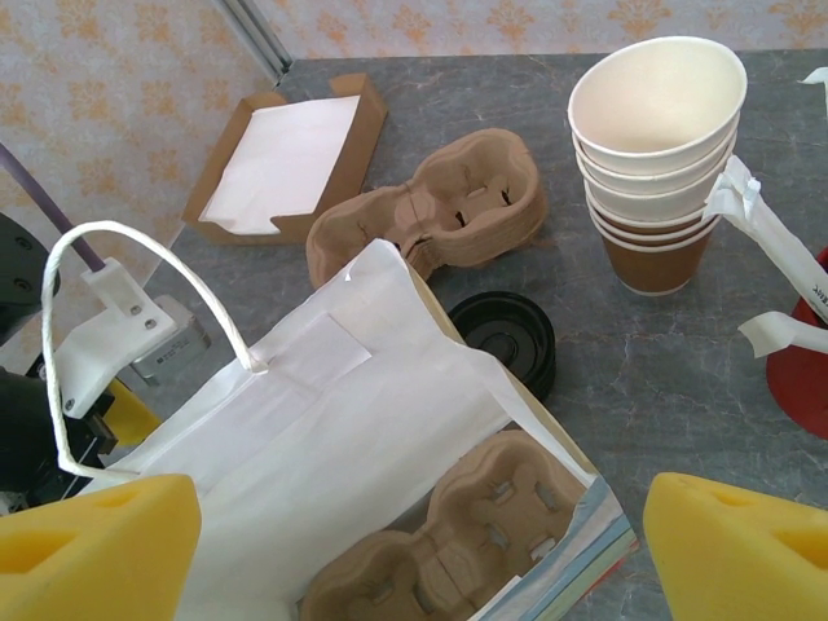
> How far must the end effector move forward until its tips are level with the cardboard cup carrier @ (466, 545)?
16.3 centimetres
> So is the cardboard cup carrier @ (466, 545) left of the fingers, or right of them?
Right
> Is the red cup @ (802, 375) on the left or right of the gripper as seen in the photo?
Right
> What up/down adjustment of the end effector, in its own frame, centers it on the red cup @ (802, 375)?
9.1 centimetres down
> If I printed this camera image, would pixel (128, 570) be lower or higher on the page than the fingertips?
Lower
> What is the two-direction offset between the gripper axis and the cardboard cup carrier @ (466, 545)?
3.1 centimetres to the right / 21.7 centimetres down
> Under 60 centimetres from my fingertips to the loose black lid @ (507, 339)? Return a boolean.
True
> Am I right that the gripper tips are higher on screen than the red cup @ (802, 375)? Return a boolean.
False
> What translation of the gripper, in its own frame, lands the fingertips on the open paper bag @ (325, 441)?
4.8 centimetres to the left / 10.1 centimetres down / 13.1 centimetres forward
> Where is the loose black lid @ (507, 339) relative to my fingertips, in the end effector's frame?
6.9 centimetres to the right / 12.5 centimetres down / 27.8 centimetres forward
